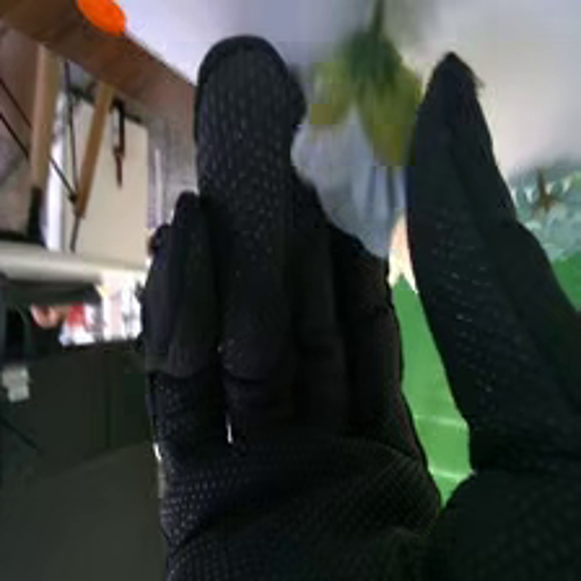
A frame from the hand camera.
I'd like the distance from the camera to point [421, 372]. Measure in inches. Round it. 41
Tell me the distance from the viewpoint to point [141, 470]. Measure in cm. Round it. 74
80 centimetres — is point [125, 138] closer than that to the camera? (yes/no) No.
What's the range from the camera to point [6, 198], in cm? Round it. 77
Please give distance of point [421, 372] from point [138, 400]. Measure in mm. 904
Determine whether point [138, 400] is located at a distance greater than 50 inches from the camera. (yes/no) No.
